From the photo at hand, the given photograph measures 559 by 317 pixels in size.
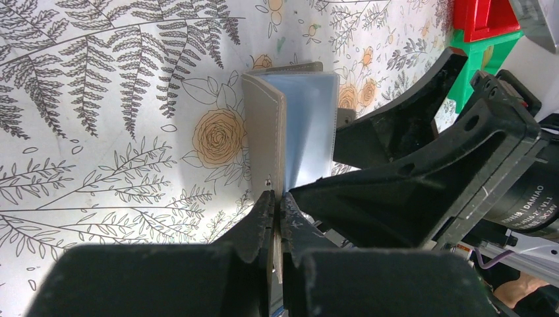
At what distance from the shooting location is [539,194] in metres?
0.137

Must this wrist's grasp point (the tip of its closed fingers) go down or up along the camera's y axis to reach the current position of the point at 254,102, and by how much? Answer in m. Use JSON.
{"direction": "up", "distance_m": 0.053}

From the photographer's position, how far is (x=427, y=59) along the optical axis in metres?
0.391

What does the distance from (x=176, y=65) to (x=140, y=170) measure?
0.062m

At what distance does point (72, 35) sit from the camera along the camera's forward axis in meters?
0.121

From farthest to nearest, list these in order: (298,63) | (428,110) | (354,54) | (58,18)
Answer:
(354,54) → (298,63) → (428,110) → (58,18)

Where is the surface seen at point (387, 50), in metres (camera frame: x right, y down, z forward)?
(0.116, -0.121, 0.308)

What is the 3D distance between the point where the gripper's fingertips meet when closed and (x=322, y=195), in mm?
32

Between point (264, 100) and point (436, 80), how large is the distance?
0.379 ft

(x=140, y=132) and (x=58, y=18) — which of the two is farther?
(x=140, y=132)

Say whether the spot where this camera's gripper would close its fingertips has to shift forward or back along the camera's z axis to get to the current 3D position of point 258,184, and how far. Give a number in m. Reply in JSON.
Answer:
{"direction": "forward", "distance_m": 0.055}

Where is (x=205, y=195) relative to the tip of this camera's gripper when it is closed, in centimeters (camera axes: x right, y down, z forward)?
(-4.9, 0.5, 4.6)

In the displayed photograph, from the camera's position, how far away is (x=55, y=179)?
0.132 m

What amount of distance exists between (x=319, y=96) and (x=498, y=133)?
0.108 metres

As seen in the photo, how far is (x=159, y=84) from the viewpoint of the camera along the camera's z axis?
15.2 cm

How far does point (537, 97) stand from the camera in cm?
12.9

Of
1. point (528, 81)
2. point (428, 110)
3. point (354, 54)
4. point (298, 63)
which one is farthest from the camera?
point (354, 54)

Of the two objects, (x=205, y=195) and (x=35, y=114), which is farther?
(x=205, y=195)

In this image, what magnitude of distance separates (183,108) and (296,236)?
0.114 m

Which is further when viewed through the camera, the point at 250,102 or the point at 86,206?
the point at 250,102

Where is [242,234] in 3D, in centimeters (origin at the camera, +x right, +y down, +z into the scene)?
(-1.2, 2.2, 8.7)

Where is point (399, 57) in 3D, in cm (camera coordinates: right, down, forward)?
(13.9, -12.2, 33.2)

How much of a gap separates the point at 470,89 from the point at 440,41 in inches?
3.86

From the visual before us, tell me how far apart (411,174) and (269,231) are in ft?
0.259

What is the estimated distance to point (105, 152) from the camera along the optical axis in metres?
0.143

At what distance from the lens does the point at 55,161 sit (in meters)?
0.130

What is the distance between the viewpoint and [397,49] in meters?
0.323
